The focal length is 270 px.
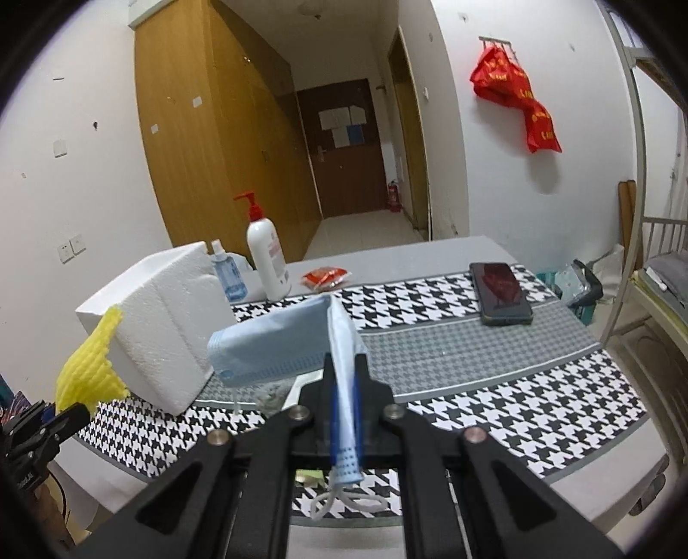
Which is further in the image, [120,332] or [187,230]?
[187,230]

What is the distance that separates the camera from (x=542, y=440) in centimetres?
15.9

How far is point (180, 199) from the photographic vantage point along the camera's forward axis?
1.36 metres

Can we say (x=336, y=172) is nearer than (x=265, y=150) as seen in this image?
No

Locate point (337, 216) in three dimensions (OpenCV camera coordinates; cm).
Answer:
(-10.5, -117.7, 393.8)

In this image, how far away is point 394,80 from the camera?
2.01 meters

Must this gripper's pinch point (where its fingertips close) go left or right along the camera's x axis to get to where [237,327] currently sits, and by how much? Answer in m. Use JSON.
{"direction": "left", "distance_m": 0.065}

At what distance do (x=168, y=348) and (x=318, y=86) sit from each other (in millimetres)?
4018

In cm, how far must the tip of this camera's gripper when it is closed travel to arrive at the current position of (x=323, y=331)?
2.2

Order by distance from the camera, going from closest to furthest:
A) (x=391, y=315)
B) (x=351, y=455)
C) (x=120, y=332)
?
(x=351, y=455), (x=120, y=332), (x=391, y=315)

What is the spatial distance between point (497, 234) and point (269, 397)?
144.8cm

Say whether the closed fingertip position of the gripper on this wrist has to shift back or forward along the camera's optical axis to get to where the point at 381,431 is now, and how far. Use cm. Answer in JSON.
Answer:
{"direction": "back", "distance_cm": 5.5}

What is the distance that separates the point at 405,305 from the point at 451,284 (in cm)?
9.5

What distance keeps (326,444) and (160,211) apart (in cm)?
189.1

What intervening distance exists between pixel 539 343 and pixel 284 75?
3.74m

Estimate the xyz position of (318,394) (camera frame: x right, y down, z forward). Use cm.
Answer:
(-0.9, 3.7, 9.0)

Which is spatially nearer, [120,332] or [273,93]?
[120,332]

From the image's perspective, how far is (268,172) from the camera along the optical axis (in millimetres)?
1926

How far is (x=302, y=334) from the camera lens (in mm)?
140

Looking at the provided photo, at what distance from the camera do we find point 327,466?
0.224ft

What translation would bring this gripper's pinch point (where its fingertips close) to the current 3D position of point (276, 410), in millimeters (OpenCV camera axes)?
(-71, 83, 115)

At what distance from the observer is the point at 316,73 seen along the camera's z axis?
2.80m

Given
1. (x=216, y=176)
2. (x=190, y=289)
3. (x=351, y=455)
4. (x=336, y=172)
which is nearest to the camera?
(x=351, y=455)

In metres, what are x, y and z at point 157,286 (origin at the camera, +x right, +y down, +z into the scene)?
(-0.210, -0.007, 0.242)

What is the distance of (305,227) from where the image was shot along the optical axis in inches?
115.63

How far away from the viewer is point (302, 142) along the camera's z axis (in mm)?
3158

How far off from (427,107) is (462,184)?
2.380 ft
